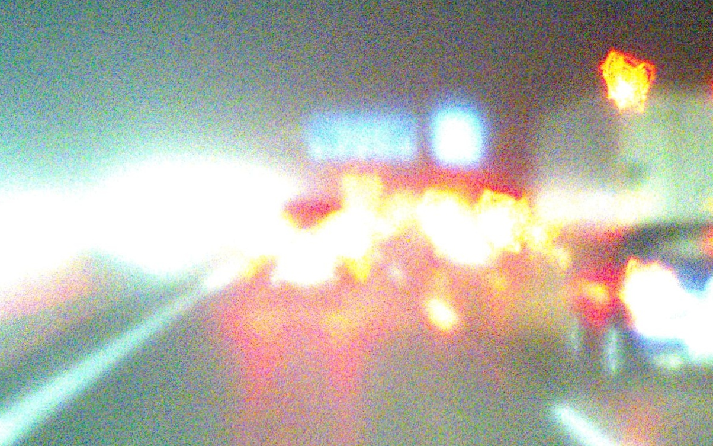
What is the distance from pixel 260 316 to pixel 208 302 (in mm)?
807

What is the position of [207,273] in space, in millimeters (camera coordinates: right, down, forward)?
(-2161, 724, 29477)

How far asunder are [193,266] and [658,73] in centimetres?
1472

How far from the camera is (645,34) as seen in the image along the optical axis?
40855 millimetres

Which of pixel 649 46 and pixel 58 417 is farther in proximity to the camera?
pixel 649 46

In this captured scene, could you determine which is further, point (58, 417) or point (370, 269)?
point (370, 269)

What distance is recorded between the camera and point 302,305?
96.8 ft

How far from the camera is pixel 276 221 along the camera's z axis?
29.5 metres

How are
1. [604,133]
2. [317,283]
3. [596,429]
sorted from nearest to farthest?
[596,429], [317,283], [604,133]

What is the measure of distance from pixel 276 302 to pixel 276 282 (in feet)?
0.96

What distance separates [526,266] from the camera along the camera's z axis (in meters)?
49.0

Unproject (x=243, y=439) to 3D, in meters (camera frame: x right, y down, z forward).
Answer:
(-0.75, 1.43, 13.46)

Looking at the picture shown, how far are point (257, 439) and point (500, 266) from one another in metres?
35.7

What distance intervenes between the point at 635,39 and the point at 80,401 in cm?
2650

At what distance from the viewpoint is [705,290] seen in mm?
15861

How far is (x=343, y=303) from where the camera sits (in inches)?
1164

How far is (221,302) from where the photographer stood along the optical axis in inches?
1168

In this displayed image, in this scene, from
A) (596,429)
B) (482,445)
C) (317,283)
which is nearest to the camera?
(482,445)

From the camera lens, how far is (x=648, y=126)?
40957 millimetres

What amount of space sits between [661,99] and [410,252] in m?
13.0

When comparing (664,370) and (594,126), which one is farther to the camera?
(594,126)

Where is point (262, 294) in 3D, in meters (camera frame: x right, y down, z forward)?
(-1.37, 1.03, 29.52)

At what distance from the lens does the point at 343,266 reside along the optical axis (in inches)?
1158
